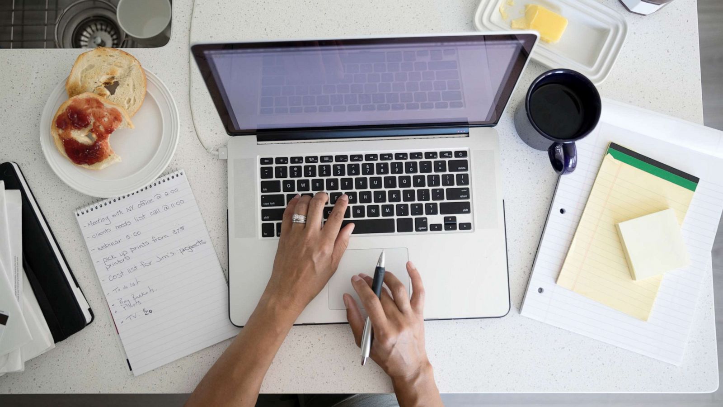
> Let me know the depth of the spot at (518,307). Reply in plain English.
The spot at (518,307) lies at roughly 64.9 cm from the camera.
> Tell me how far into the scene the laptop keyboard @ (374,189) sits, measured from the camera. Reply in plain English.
The laptop keyboard @ (374,189) has a depth from the camera of 65.0 cm.
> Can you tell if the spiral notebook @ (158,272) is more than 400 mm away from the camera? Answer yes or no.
Yes.
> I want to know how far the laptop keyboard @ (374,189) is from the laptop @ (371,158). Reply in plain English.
The real-world distance between the laptop keyboard @ (374,189) and the laptop @ (371,158) is approximately 4.0 cm.
